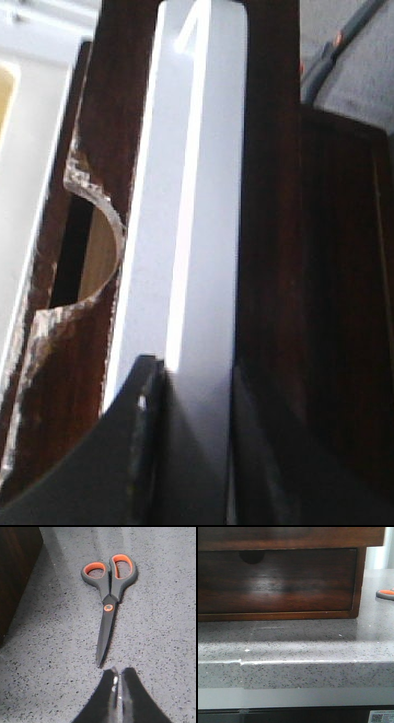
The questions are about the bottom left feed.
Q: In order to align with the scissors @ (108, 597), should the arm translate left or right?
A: left
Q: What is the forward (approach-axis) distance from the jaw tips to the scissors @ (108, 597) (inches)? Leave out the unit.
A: 8.9
